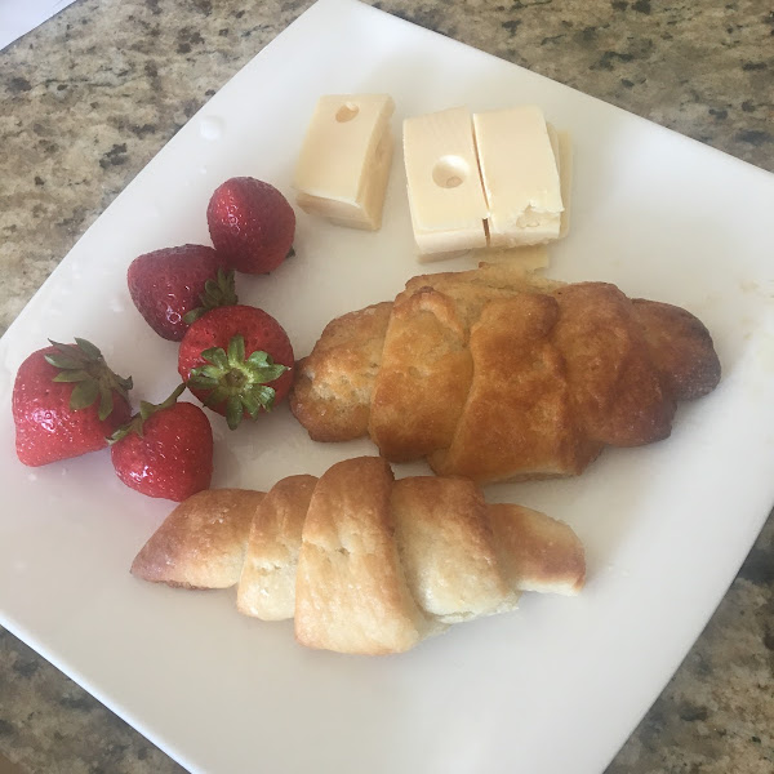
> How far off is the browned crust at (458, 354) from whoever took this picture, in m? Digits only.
0.361
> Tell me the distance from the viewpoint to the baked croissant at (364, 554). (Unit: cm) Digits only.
32.8
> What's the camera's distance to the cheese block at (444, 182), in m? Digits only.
0.403
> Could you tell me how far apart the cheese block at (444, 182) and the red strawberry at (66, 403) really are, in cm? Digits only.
14.4
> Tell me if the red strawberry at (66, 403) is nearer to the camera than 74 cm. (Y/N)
Y
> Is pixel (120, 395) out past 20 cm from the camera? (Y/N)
Y
